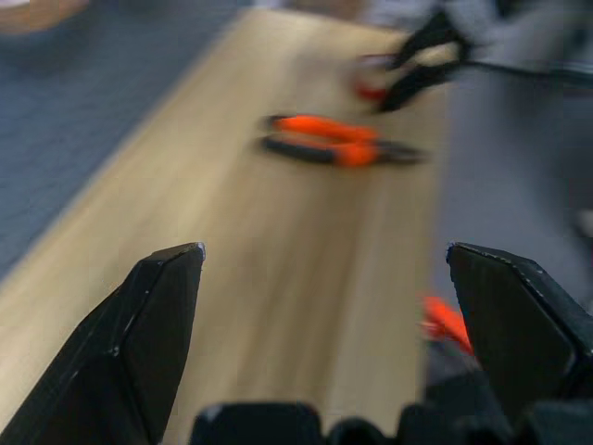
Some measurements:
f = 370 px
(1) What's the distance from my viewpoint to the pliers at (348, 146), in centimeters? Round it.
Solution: ~32 centimeters
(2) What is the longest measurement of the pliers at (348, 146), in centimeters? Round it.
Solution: ~14 centimeters
